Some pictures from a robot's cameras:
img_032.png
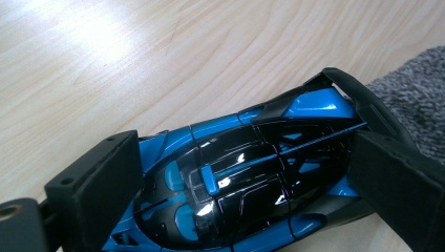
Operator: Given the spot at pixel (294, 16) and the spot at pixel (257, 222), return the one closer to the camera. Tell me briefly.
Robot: The spot at pixel (257, 222) is closer to the camera.
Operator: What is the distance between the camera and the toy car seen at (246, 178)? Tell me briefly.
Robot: About 8.6 cm from the camera.
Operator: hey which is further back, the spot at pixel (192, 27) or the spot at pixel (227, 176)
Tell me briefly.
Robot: The spot at pixel (192, 27) is more distant.
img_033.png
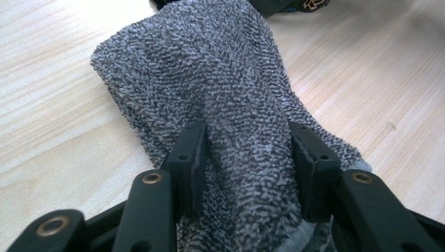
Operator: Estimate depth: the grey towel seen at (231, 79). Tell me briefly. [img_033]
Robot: Estimated at 9.6 cm.
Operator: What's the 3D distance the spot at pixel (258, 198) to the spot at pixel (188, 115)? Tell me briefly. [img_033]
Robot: It comes to 4.6 cm.
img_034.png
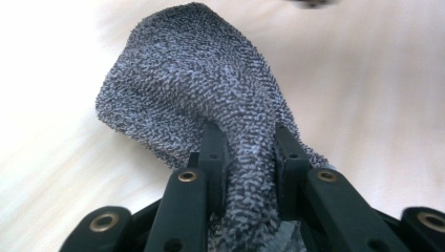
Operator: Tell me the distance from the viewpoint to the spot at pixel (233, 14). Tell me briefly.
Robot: It's 23.3 cm away.
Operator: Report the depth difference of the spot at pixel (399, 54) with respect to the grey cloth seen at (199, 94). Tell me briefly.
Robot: Roughly 14.5 cm farther from the camera.
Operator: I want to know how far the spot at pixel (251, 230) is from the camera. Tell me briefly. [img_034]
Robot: It's 6.9 cm away.
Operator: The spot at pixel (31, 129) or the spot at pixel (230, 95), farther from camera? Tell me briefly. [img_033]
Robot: The spot at pixel (31, 129).
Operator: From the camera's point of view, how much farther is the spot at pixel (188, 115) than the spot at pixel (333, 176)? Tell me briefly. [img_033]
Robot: About 2.7 cm.
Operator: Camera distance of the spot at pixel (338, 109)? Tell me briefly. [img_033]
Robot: Roughly 14.2 cm from the viewpoint.
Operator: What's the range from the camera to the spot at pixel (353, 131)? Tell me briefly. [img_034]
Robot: It's roughly 17.6 cm from the lens.
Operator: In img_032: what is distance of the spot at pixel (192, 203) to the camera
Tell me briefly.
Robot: I'd say 8.8 cm.
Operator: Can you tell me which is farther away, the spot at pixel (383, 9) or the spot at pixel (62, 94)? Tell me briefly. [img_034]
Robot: It would be the spot at pixel (383, 9).
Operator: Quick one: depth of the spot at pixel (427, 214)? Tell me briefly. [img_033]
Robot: The depth is 11.8 cm.
